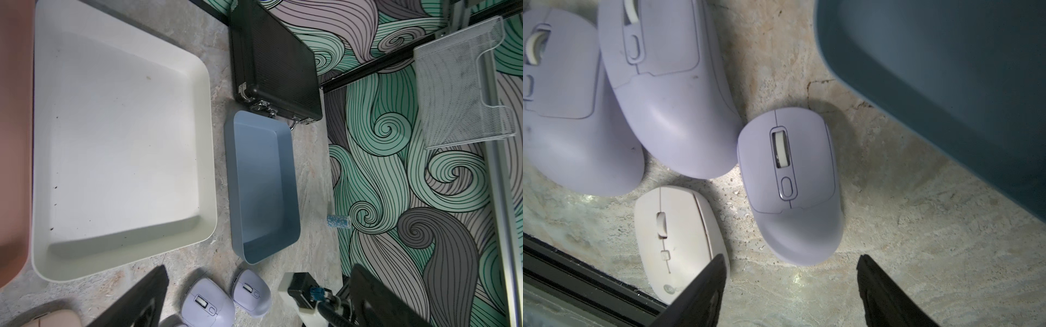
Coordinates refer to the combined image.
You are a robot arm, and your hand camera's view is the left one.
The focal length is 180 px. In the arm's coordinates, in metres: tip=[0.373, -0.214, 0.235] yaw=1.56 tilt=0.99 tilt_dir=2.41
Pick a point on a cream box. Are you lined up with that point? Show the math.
Cream box: at (125, 142)
Where the gripper would land if it went straight down: (144, 233)
Offset right in the picture ≈ -0.036 m
Offset up in the picture ≈ 0.111 m
Picture right, in the arm's axes = (cos(yaw), sin(yaw)) = (cos(1.56), sin(1.56)) = (0.011, 1.000)
Picture up, in the arm's axes = (-sin(yaw), cos(yaw)) = (-1.000, 0.011)
Move = offset right · picture right + offset up · picture up = -0.036 · (0.011, 1.000) + 0.111 · (-1.000, 0.011) = (-0.111, -0.035) m
Target = tip + move = (0.373, -0.214) + (-0.111, -0.035) = (0.262, -0.249) m
Length of the move = √((-0.111)² + (-0.035)²) = 0.116 m
Lined up (within 0.02 m)? 0.116 ≥ 0.02, so no
